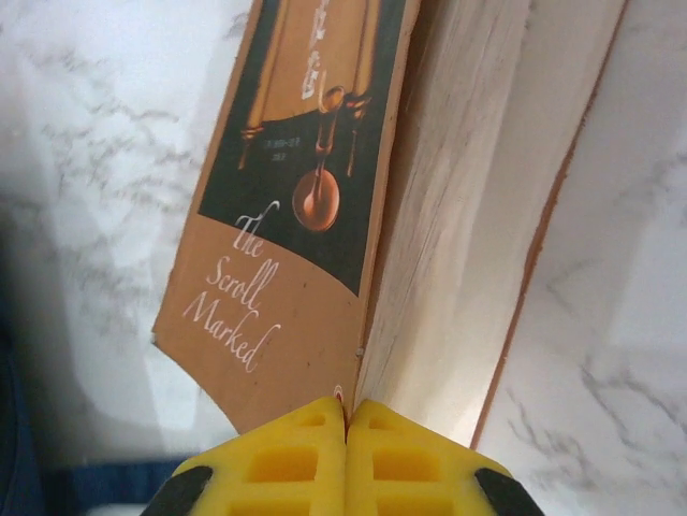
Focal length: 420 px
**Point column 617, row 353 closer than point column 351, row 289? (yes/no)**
no

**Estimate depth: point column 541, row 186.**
14 centimetres

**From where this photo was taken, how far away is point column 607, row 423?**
13 centimetres

